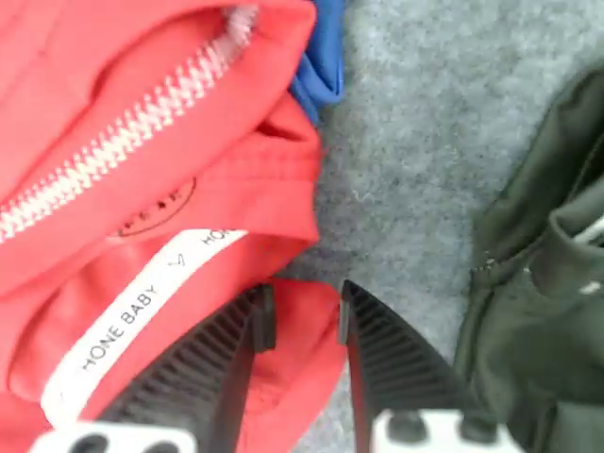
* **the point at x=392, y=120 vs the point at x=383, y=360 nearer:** the point at x=383, y=360
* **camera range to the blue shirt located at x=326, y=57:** 98 mm
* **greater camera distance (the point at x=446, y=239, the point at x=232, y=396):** the point at x=446, y=239
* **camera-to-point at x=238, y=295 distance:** 123 mm
